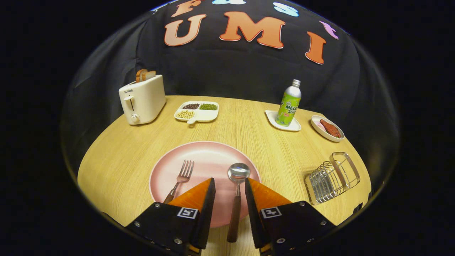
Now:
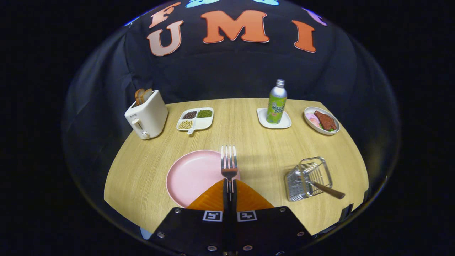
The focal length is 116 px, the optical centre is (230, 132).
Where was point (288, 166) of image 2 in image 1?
[305, 168]
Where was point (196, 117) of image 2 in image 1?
[198, 109]
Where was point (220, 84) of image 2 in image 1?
[226, 83]
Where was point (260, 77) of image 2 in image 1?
[268, 82]
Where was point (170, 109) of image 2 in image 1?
[168, 99]
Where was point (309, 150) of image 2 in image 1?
[321, 154]
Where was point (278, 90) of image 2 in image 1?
[293, 89]
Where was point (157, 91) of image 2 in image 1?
[160, 76]
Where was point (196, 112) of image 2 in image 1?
[198, 105]
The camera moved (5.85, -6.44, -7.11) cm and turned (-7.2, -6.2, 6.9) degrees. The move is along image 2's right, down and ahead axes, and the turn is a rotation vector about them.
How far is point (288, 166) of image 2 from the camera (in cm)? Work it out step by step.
Match in image 1: (305, 168)
Lens distortion: too large to triangulate
Depth ≈ 29.8 cm
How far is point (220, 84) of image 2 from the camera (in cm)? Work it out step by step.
Match in image 1: (226, 83)
Lens distortion: too large to triangulate
Depth ≈ 63.7 cm
